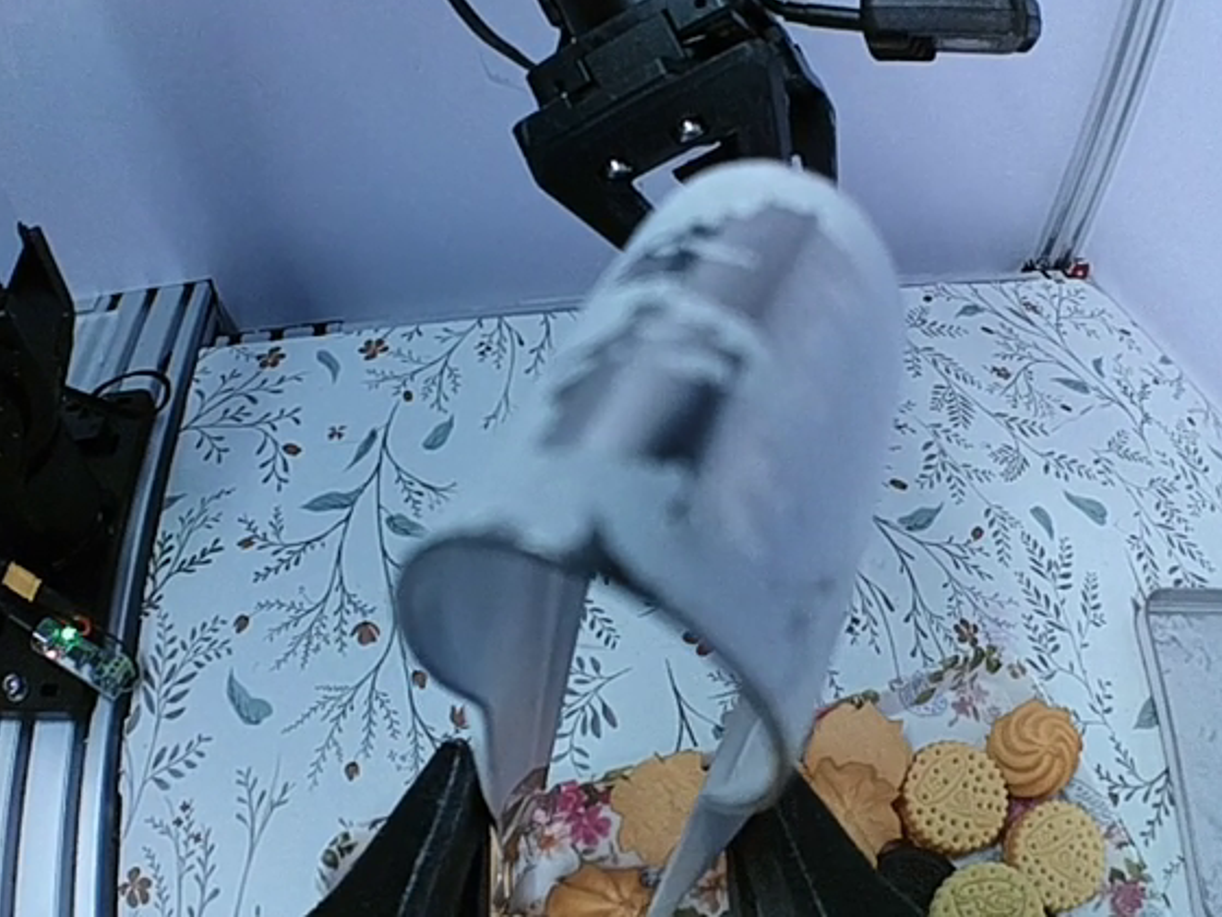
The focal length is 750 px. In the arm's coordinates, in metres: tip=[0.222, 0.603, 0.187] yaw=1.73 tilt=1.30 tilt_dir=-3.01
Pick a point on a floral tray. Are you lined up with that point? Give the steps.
Floral tray: pixel (566, 830)
Going straight down, the gripper lands: below the picture
Gap right in the picture ≈ -0.002 m
Gap up in the picture ≈ 0.038 m
Picture right, in the arm's axes = (cos(yaw), sin(yaw)) = (cos(1.73), sin(1.73)) = (-0.159, 0.987)
Picture up, in the arm's axes = (-sin(yaw), cos(yaw)) = (-0.987, -0.159)
Move = gap right * picture right + gap up * picture up = -0.002 * (-0.159, 0.987) + 0.038 * (-0.987, -0.159) = (-0.037, -0.008) m
Target = tip + move = (0.222, 0.603) + (-0.037, -0.008) = (0.185, 0.595) m
Length of the move = sqrt((-0.037)^2 + (-0.008)^2) = 0.038 m
Lined up (within 0.02 m)? 0.038 >= 0.02, so no
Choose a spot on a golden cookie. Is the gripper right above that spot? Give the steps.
Golden cookie: pixel (954, 787)
Going straight down, the gripper lands: below the picture
Gap right in the picture ≈ 0.145 m
Gap up in the picture ≈ 0.039 m
Picture right, in the arm's axes = (cos(yaw), sin(yaw)) = (cos(1.73), sin(1.73)) = (-0.159, 0.987)
Picture up, in the arm's axes = (-sin(yaw), cos(yaw)) = (-0.987, -0.159)
Move = gap right * picture right + gap up * picture up = 0.145 * (-0.159, 0.987) + 0.039 * (-0.987, -0.159) = (-0.062, 0.137) m
Target = tip + move = (0.222, 0.603) + (-0.062, 0.137) = (0.160, 0.740) m
Length of the move = sqrt((-0.062)^2 + 0.137^2) = 0.150 m
Lined up (within 0.02 m)? 0.150 >= 0.02, so no
